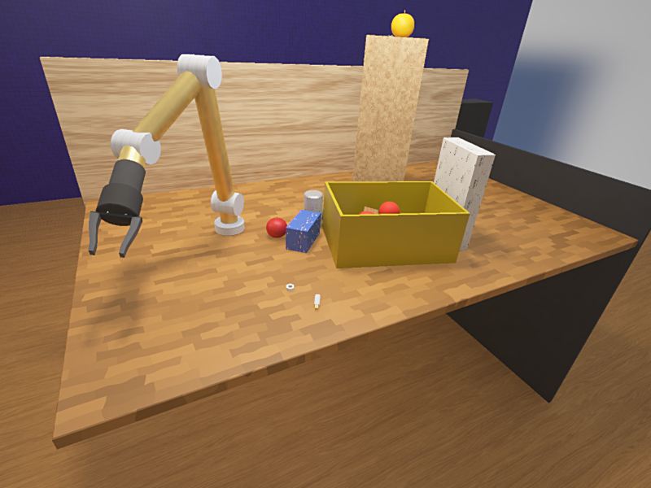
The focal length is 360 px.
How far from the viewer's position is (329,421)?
1628 millimetres

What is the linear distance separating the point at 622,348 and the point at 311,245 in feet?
7.143

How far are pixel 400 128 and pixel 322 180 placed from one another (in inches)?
21.51

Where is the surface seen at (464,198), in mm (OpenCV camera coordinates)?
(422, -137, 1087)

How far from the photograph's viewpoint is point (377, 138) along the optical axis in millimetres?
1252

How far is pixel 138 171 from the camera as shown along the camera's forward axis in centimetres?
80.9

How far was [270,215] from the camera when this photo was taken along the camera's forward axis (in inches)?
52.11

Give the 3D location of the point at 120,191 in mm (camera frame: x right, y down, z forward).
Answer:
(-429, -110, 749)

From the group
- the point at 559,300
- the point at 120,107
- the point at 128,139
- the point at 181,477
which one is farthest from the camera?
the point at 559,300

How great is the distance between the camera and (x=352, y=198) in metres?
1.223

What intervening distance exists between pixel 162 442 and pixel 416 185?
4.810 feet

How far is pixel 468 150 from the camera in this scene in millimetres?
1053

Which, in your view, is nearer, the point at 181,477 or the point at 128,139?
the point at 128,139

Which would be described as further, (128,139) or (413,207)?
(413,207)

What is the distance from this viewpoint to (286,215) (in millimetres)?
1331

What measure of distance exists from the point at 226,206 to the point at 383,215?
0.496 m

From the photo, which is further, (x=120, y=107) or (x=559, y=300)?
(x=559, y=300)

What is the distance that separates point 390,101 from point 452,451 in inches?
57.21

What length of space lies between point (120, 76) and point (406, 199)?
1.065 metres

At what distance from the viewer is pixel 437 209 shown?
1.203 m

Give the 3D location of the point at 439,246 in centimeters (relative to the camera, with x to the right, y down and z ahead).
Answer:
(34.2, 0.6, 106.8)

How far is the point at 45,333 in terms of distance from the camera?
6.525 ft

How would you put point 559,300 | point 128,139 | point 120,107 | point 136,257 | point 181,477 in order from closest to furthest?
point 128,139 → point 136,257 → point 120,107 → point 181,477 → point 559,300
